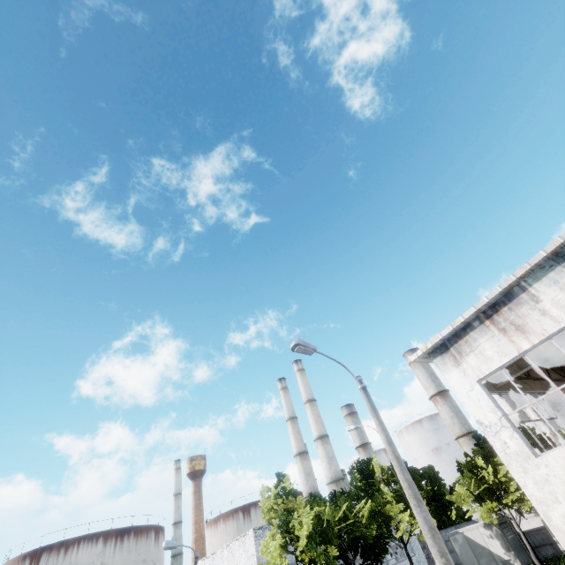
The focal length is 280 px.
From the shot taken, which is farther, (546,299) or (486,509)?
(486,509)

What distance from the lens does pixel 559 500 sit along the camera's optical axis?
8.34m

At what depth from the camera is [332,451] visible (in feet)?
148

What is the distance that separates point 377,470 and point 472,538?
11.4m

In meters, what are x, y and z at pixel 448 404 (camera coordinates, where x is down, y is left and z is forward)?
(32.65, -44.20, 75.44)

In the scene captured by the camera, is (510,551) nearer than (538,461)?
No

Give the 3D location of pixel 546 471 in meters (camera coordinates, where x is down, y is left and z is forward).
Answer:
(5.82, -8.10, 8.69)

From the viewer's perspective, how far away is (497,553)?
23938 mm

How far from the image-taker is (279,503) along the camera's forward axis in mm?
21016

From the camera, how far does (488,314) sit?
427 inches

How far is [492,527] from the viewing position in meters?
24.6

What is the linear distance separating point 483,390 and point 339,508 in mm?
16786

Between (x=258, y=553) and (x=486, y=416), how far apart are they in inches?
908

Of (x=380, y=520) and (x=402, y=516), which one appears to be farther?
(x=402, y=516)

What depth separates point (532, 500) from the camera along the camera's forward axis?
8820mm

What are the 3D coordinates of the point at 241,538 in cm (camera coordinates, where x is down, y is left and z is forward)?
(2265, 363, 2495)

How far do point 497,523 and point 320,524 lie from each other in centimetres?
1552

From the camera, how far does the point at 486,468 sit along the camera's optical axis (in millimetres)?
23797

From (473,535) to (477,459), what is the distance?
20.8 ft

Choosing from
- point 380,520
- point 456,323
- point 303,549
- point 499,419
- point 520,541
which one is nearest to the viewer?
point 499,419

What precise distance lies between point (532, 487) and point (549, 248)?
7.64 metres

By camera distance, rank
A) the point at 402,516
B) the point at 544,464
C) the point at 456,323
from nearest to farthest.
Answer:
the point at 544,464, the point at 456,323, the point at 402,516

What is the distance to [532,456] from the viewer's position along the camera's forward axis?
901cm
